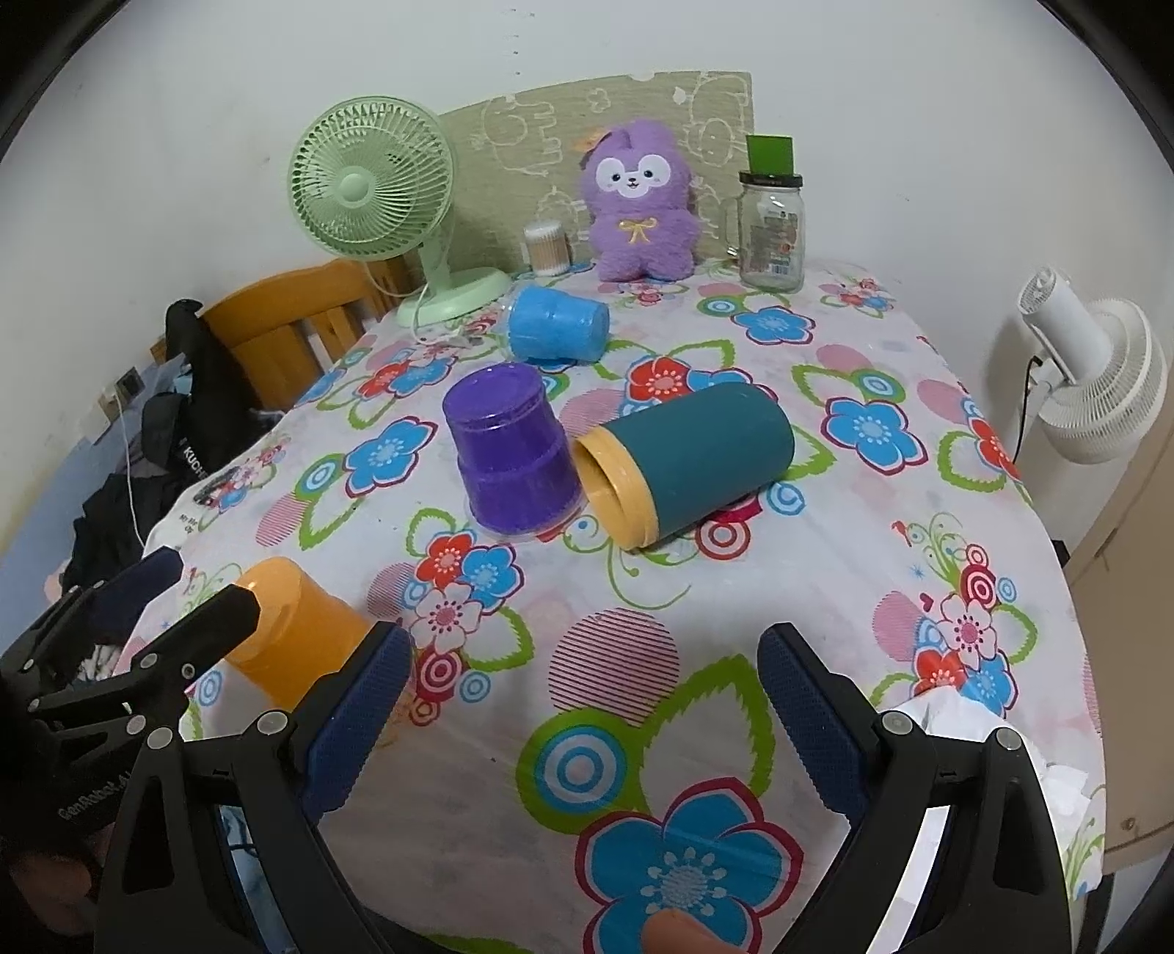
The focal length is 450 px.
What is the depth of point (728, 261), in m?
0.538
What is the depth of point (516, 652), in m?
0.205
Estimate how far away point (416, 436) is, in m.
0.350
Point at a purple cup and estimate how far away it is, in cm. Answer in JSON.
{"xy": [515, 465], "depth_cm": 22.4}
